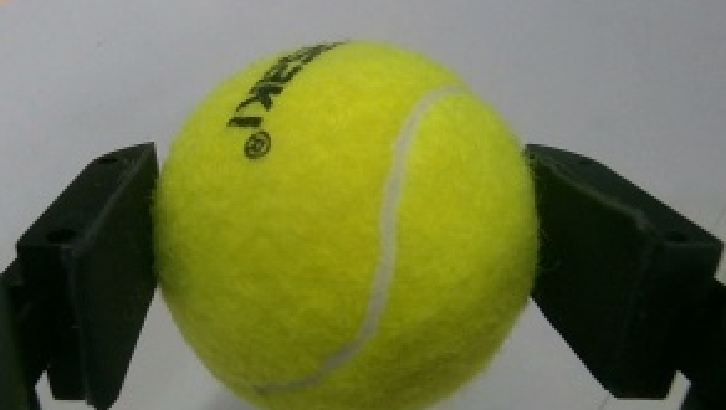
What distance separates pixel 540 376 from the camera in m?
0.195

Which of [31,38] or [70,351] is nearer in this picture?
[70,351]

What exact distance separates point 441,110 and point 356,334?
37mm

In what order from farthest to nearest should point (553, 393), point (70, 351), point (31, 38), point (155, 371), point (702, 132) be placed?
point (702, 132) > point (31, 38) > point (553, 393) > point (155, 371) > point (70, 351)

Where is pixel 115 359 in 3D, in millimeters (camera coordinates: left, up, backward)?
(40, -25, -81)

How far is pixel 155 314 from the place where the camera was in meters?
0.178

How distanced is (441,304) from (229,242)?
34 millimetres

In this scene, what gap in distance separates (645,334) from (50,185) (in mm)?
197

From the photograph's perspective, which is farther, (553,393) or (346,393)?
(553,393)

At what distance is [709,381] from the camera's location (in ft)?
0.258

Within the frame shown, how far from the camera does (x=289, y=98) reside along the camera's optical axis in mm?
85

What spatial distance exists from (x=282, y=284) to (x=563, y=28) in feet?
0.851

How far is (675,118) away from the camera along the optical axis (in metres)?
0.273

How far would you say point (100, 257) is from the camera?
75 millimetres

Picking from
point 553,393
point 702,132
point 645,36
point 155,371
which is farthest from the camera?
point 645,36

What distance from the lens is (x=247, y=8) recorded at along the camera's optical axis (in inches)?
10.15

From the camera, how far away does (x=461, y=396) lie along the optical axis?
18.6 cm

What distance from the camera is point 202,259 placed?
8.5 cm

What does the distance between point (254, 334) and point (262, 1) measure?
21.7 cm

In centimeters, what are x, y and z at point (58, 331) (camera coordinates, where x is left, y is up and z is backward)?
(4.4, -1.8, -7.3)

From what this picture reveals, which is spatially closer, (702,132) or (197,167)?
(197,167)

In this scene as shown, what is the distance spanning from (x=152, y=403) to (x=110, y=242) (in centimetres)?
10.7

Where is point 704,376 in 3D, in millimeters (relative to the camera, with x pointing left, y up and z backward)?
(-47, -24, -80)
